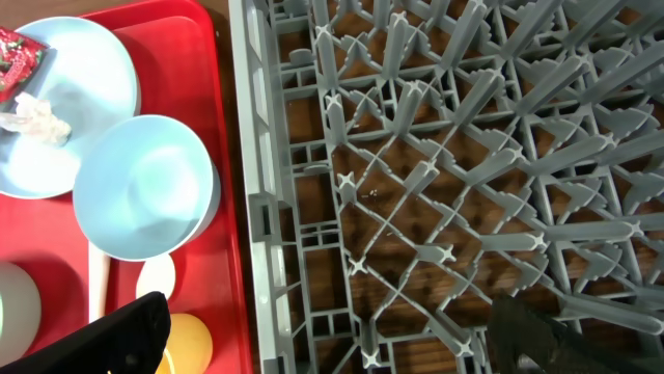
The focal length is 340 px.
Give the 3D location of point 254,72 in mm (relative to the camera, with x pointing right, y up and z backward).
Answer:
(-51, 78, -232)

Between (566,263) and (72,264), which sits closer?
(566,263)

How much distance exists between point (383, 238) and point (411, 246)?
24 millimetres

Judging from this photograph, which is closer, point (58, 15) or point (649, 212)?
point (649, 212)

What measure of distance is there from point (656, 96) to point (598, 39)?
0.214 ft

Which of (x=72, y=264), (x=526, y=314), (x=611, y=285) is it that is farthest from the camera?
(x=72, y=264)

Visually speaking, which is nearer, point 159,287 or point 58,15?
point 159,287

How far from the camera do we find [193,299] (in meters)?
0.29

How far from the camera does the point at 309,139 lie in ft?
1.01

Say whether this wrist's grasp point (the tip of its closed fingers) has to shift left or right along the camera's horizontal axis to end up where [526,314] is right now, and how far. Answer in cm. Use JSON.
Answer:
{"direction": "right", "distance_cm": 4.7}

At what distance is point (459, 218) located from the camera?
267 mm

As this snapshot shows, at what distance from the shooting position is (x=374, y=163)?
27.6cm

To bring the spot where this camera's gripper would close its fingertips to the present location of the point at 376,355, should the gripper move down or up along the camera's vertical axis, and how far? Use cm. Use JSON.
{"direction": "down", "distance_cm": 7.0}

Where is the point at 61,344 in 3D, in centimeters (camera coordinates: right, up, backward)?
(-5.1, -3.0, -6.3)

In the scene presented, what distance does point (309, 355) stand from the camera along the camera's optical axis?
10.66 inches

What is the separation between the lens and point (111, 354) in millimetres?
71

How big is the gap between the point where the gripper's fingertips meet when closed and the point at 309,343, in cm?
19.4

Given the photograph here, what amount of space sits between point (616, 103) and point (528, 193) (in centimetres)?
11.6

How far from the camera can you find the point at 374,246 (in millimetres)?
284

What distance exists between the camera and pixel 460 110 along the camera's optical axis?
27.0cm

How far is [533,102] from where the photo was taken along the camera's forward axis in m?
0.26

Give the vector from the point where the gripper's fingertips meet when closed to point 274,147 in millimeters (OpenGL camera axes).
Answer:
(-39, 63, -149)

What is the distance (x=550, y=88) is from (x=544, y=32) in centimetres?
8.8

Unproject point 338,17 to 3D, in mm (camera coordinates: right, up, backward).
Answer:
(9, 157, -313)

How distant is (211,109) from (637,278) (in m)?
0.38

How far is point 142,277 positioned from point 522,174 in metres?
0.34

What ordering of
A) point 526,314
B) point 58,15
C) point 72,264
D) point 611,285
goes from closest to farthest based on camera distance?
1. point 526,314
2. point 611,285
3. point 72,264
4. point 58,15
